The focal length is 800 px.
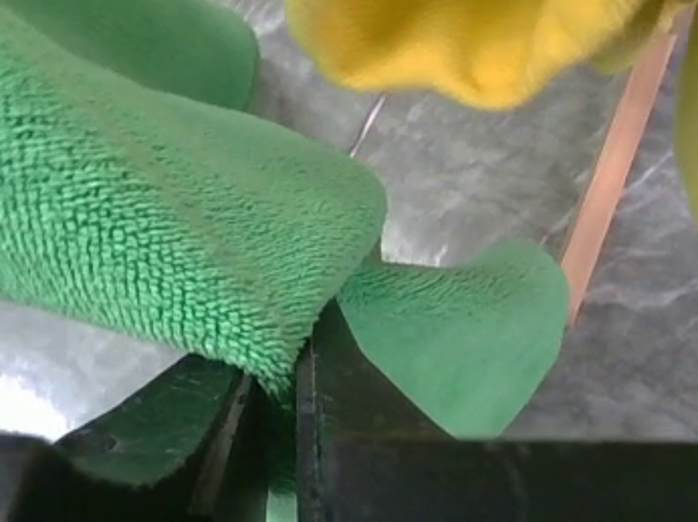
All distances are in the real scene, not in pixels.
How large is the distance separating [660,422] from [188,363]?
254mm

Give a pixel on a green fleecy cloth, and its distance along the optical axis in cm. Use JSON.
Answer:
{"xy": [21, 166], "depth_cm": 9.7}

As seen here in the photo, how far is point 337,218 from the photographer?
0.129m

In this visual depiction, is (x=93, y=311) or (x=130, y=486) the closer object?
(x=130, y=486)

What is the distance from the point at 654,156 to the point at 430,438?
31.9 centimetres

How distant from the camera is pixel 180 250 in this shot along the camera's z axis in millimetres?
102

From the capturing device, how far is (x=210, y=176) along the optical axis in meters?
0.114

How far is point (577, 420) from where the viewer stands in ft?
1.027

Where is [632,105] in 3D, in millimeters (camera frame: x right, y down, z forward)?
(109, -60, 307)

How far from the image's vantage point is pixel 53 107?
0.326ft

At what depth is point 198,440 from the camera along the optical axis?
76 millimetres

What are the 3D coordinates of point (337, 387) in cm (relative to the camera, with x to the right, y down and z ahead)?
(-0.1, 1.5, 9.3)

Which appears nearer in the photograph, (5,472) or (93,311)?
(5,472)

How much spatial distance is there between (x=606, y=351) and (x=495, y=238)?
0.200 ft

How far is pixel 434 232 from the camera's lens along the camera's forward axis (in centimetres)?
33.2

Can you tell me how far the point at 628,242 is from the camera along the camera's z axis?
321 millimetres

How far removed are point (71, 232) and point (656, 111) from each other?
0.286 metres

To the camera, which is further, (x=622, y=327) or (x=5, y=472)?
(x=622, y=327)
